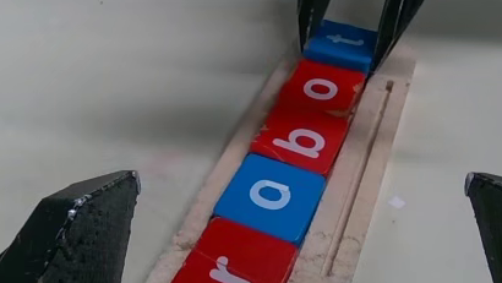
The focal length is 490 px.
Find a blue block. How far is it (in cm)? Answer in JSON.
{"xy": [272, 197], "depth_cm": 17.2}
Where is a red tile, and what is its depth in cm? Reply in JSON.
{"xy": [230, 279], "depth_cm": 14.9}
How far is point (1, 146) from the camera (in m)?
0.198
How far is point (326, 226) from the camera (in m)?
0.169
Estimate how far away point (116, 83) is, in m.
0.227
